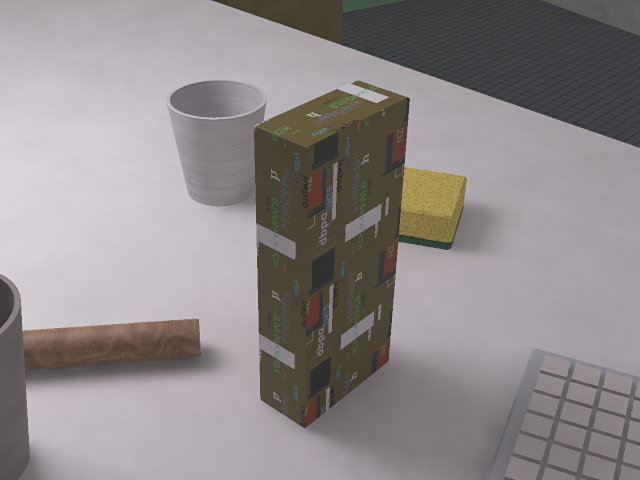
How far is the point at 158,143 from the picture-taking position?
0.835 m

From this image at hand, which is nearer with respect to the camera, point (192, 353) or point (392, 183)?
point (392, 183)

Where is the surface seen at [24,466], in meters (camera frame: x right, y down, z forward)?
(-0.165, 0.127, 0.486)

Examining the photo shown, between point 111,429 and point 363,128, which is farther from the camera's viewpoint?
point 111,429

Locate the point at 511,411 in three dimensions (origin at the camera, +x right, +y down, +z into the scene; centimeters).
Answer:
(11.4, 10.2, 51.7)

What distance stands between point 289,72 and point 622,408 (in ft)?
1.970

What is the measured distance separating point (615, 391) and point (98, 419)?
313mm

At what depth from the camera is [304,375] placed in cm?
49.6

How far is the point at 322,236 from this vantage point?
455 millimetres

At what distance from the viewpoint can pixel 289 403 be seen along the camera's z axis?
1.700 feet

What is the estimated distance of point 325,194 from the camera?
443 millimetres

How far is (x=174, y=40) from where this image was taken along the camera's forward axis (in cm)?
107.5

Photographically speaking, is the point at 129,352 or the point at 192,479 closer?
the point at 192,479

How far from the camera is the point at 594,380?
53.5cm

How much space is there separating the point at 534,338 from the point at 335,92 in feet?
0.776

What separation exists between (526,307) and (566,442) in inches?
5.91

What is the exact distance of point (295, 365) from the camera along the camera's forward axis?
1.634ft
